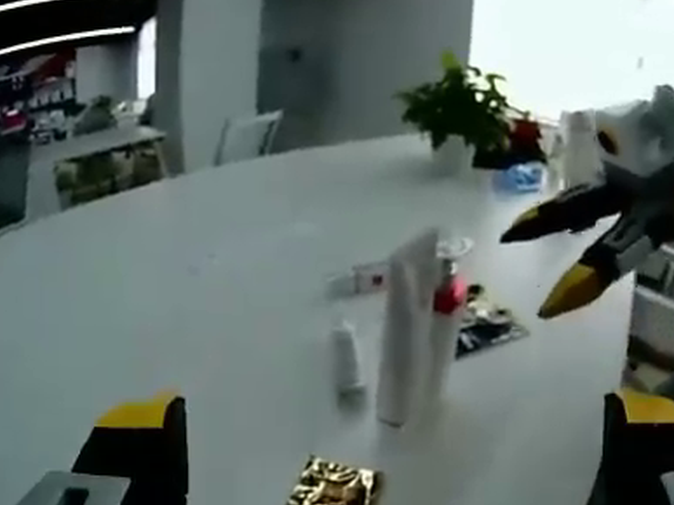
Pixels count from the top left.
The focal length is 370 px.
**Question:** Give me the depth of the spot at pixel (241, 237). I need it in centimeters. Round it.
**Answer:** roughly 66 cm

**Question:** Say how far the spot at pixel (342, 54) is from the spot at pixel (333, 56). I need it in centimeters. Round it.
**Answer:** roughly 9 cm

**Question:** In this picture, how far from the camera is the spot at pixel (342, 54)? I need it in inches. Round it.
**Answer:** roughly 107 in

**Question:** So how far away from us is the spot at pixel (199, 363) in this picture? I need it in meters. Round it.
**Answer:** roughly 0.37 m

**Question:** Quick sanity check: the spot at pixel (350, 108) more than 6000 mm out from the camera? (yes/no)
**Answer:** no

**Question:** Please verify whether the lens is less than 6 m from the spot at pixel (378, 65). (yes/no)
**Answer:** yes

